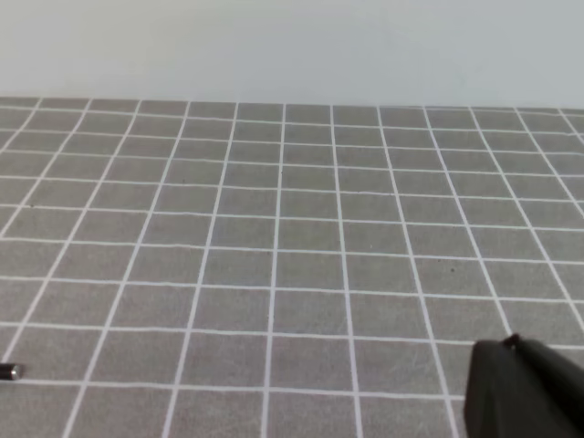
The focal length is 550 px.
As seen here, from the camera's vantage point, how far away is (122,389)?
0.940 ft

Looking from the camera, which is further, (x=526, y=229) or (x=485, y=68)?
(x=485, y=68)

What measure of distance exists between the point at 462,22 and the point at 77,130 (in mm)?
383

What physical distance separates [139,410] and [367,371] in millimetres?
122

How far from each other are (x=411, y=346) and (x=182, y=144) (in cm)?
28.4

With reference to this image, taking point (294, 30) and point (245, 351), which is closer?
point (245, 351)

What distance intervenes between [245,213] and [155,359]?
0.152 meters

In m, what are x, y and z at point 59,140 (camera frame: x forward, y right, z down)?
(0.491, -0.196, -0.083)

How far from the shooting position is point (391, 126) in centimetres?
56.7

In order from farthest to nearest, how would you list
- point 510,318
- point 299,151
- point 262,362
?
point 299,151 → point 510,318 → point 262,362

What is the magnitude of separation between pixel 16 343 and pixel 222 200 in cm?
18.3

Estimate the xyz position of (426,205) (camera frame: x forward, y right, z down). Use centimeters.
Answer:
(44.9, 11.6, -2.4)

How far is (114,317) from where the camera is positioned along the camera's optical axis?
326mm

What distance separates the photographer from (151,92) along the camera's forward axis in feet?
1.887

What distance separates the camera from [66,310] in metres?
0.328

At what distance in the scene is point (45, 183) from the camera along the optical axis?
0.436 m

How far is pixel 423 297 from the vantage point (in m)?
0.360

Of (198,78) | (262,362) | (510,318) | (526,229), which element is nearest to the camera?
(262,362)

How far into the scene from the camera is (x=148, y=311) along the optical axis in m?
0.331

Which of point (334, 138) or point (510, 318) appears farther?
point (334, 138)

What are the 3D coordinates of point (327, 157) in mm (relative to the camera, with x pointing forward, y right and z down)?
(505, 40, -71)

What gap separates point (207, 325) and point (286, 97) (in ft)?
1.088

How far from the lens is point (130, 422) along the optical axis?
271 millimetres
